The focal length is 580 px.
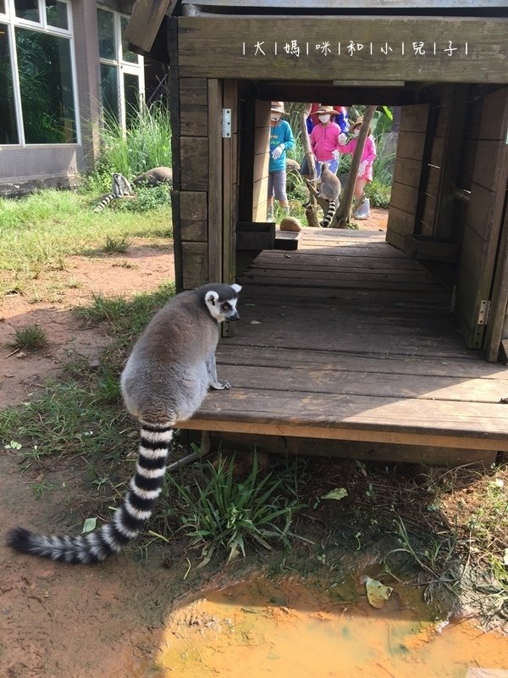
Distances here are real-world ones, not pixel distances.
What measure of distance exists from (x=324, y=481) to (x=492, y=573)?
99cm

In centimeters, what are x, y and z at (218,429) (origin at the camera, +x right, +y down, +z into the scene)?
(-18, 46, 293)

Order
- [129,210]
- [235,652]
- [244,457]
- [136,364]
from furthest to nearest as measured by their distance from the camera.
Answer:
[129,210] → [244,457] → [136,364] → [235,652]

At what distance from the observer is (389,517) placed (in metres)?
3.16

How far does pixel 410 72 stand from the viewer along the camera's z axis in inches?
120

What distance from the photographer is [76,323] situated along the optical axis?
5.51m

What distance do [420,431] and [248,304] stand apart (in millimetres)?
2209

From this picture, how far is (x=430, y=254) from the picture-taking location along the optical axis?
4887mm

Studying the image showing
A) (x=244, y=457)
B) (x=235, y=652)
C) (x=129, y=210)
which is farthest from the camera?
(x=129, y=210)

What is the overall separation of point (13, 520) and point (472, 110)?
486 centimetres

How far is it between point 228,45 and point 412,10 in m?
1.03

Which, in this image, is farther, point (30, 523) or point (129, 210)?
point (129, 210)

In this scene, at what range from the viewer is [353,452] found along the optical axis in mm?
3416

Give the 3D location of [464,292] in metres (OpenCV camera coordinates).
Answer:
(1.45, -0.32, 4.00)

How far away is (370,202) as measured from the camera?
14336 mm

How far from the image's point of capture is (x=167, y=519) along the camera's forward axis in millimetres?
3037

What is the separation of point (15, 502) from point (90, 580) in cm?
77

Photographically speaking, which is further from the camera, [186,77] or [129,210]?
[129,210]

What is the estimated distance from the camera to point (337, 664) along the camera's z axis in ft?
7.97

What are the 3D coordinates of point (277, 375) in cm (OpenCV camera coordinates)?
(13, 21, 330)

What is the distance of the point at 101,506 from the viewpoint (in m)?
3.16

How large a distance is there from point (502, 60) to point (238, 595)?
9.78ft
